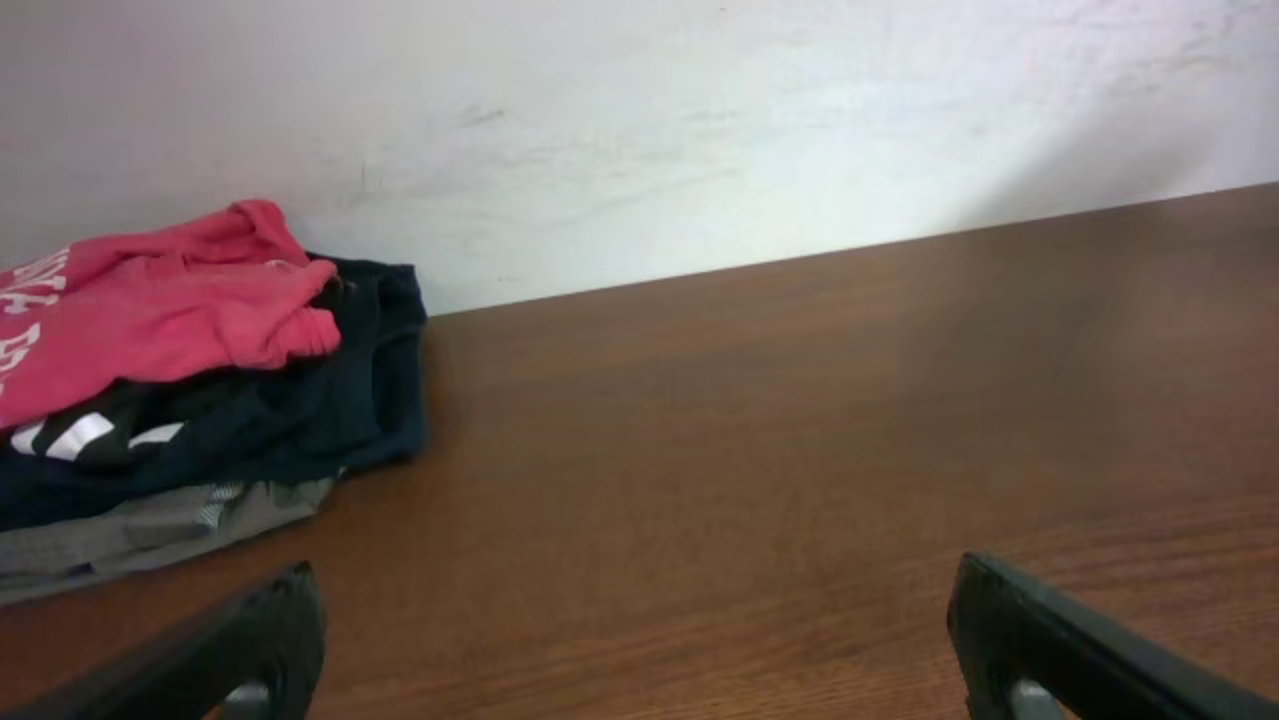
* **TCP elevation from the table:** 17.3 cm
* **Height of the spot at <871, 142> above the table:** 10.1 cm
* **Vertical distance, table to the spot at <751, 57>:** 18.6 cm
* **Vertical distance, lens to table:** 25.0 cm
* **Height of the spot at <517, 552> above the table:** 0.0 cm
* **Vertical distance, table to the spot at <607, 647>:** 0.0 cm
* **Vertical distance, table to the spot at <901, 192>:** 4.9 cm
